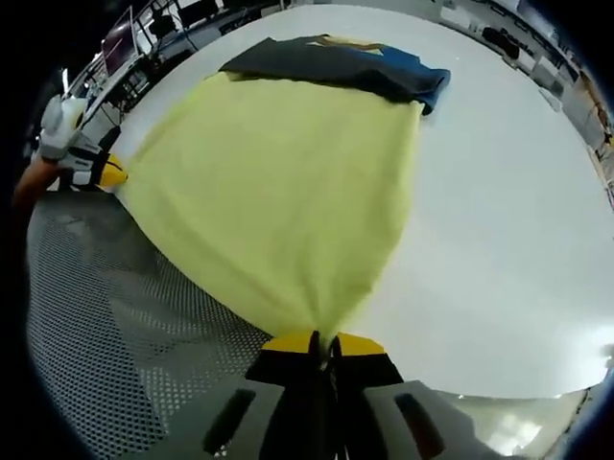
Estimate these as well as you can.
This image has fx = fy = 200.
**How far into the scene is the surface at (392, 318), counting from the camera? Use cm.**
I'd estimate 11.7 centimeters.

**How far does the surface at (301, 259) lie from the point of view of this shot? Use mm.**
Approximately 132 millimeters.

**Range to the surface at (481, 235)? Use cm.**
Close to 12.4 centimeters.

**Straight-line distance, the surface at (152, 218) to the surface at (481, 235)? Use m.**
Just about 0.305 meters.

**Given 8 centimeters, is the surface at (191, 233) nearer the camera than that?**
no

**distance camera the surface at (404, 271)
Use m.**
I'd say 0.124 meters.

